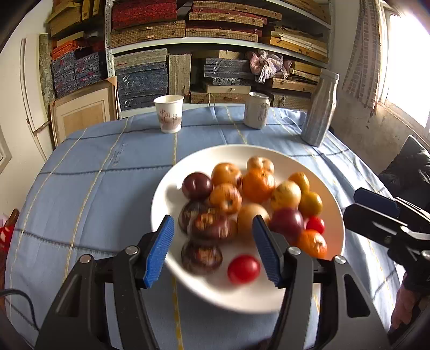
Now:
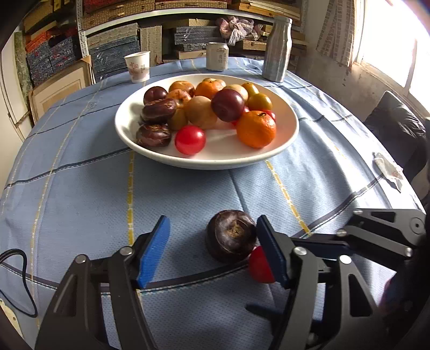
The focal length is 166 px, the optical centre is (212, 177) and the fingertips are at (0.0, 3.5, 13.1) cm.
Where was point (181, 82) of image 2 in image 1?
[226, 166]
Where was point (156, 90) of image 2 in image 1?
[198, 179]
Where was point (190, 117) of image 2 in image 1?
[243, 233]
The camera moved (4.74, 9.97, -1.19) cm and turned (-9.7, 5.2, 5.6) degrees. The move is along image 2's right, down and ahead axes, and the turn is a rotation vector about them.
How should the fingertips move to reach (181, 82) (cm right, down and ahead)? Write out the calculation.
Same point in image 1: (226, 166)
Lens distortion: too large to triangulate
Depth ≈ 23.1 cm
Right of the camera ≈ -5.1 cm
Down from the camera ≈ -15.2 cm
From the fingertips = (right, down, depth) − fingertips = (-5.1, -15.2, 23.1) − (0.0, 3.5, 13.1) = (-5.1, -18.7, 10.0) cm
If I closed now, would that point be between the fingertips? no
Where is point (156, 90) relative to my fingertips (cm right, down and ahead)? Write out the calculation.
Same point in image 1: (198, 179)
Lens distortion: too large to triangulate
Depth ≈ 21.0 cm
Right of the camera ≈ -8.3 cm
Down from the camera ≈ -12.9 cm
From the fingertips = (right, down, depth) − fingertips = (-8.3, -12.9, 21.0) − (0.0, 3.5, 13.1) = (-8.3, -16.4, 7.9) cm
If I closed now, would that point be between the fingertips? no
